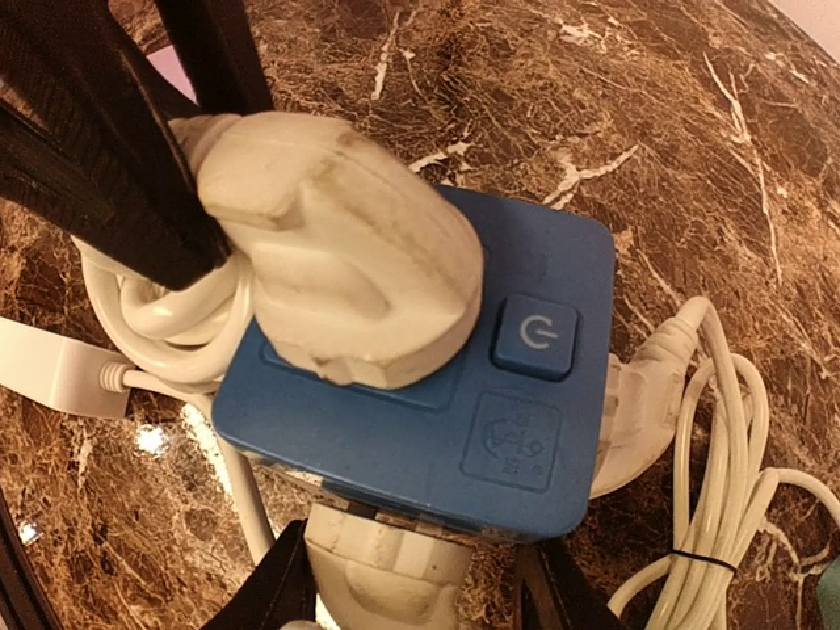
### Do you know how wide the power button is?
0.012 meters

